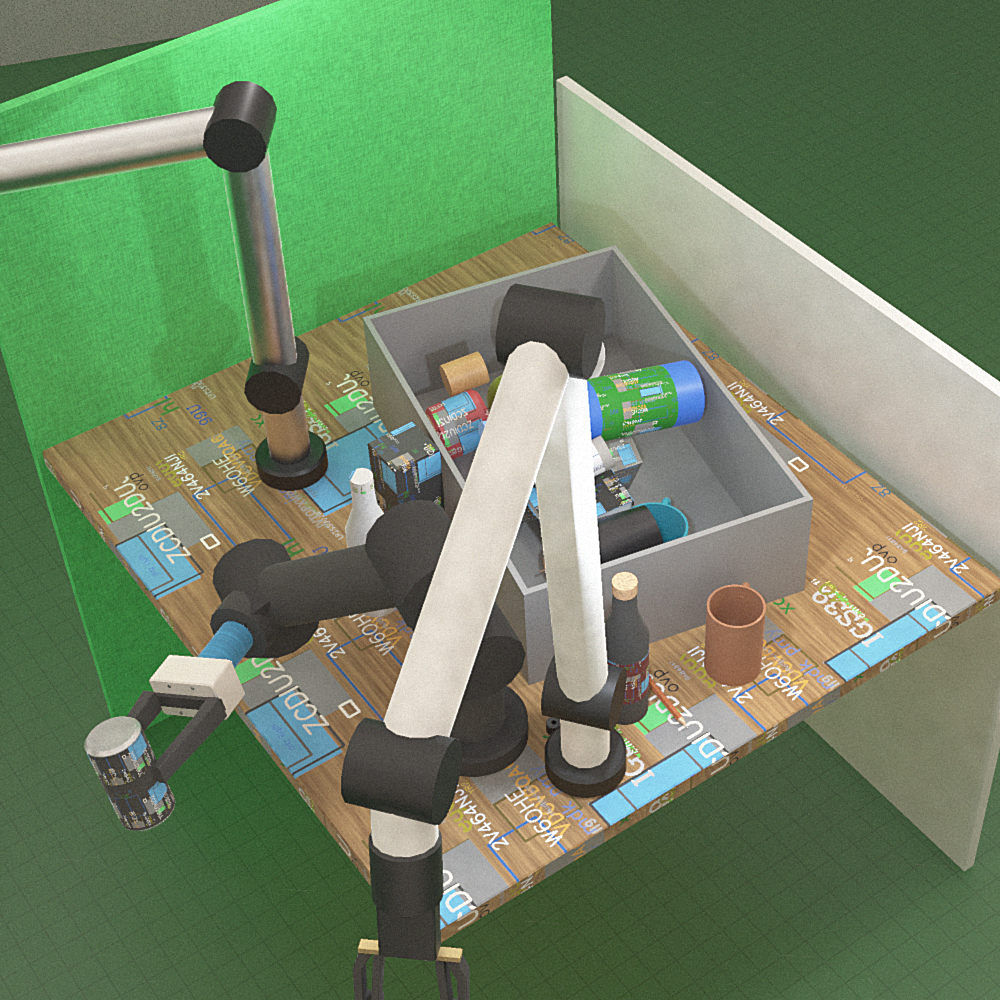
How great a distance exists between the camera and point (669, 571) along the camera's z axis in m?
2.37

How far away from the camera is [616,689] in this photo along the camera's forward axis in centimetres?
217.5

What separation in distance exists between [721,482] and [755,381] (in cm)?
27.9

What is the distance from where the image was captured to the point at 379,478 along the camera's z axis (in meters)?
2.50

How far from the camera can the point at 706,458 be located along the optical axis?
2676mm

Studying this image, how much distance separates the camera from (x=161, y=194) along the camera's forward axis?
8.645 ft

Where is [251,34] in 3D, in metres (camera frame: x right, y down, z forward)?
(-0.341, -0.639, 2.570)

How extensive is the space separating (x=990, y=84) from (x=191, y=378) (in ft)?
8.40

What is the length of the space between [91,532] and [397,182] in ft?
2.37

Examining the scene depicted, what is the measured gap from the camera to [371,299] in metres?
2.99

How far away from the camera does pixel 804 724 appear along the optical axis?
10.496 feet

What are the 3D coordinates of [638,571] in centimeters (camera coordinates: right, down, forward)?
(17.3, 9.0, 234.2)

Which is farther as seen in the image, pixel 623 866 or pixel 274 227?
pixel 623 866

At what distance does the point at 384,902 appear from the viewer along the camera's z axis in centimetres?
165.2

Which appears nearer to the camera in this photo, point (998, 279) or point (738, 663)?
point (738, 663)

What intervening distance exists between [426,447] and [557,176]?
6.785 ft
